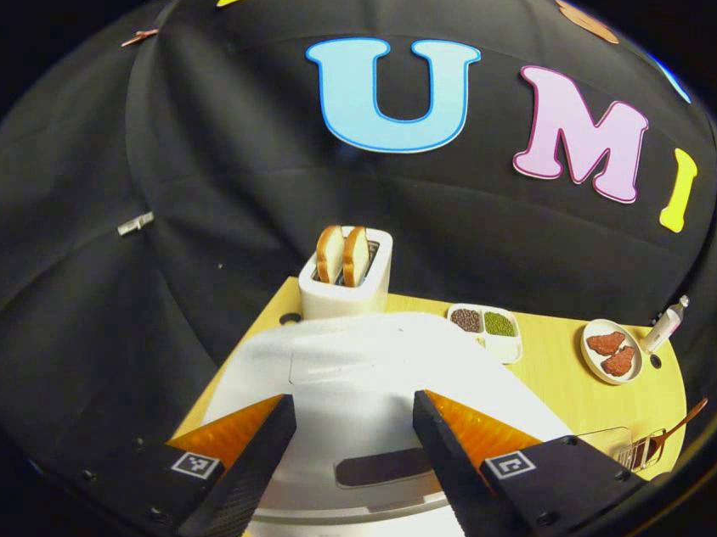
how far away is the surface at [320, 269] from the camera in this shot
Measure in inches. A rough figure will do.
about 17 inches
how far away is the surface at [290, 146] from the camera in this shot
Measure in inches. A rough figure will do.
about 20 inches
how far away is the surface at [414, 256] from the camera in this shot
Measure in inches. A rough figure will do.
about 23 inches
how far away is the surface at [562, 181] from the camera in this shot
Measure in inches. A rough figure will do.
about 16 inches
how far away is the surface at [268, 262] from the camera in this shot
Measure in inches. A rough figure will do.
about 27 inches
